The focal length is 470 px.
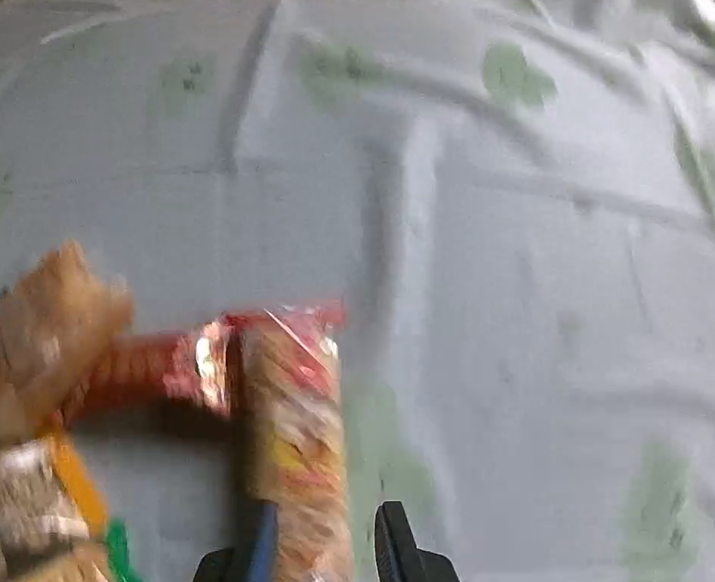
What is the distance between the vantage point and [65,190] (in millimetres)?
209

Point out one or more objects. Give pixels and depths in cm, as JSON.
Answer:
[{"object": "counter", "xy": [553, 317], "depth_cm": 17.6}, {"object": "long cracker pack", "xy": [301, 461], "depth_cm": 13.6}]

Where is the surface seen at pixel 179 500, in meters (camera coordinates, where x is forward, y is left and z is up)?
(0.143, 0.063, -0.072)

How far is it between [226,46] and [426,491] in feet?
0.887

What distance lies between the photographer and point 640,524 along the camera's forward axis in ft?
0.452

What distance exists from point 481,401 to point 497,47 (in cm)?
22.3

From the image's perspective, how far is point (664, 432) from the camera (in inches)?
6.06

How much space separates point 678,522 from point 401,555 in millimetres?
136

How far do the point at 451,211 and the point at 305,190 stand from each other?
64 mm

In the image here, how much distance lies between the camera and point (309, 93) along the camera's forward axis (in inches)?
9.15

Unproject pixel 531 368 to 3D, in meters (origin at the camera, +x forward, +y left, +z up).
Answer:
(0.167, -0.066, -0.027)

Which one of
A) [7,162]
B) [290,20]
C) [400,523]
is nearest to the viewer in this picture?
[400,523]

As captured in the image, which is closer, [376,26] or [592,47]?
[376,26]

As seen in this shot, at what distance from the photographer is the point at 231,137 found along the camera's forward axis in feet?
0.718

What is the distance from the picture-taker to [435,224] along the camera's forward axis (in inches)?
7.66

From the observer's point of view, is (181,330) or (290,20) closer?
(181,330)

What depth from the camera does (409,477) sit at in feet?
0.487

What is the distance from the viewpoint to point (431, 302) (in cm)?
17.8
